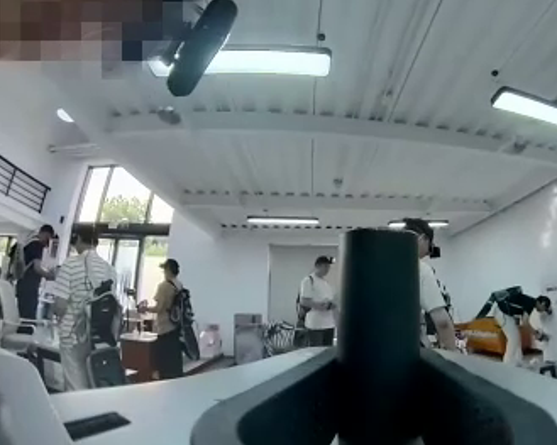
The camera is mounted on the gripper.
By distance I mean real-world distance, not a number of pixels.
Input: The spot at (232,351) is how far from the spot at (412,120)?
Output: Around 5.72 m
Input: Given the spot at (488,234) and the spot at (505,148), return the one farther from the camera.
Output: The spot at (488,234)
Input: Is the spot at (518,242) nearer to the camera than the spot at (232,351), or the other way round?
Output: The spot at (518,242)
Input: In this photo, does the spot at (197,93) lie less than 4.5 m from the point the shot was taken from? True or false?
Output: True
Input: Camera distance of the spot at (268,117)?
Output: Around 2.46 m
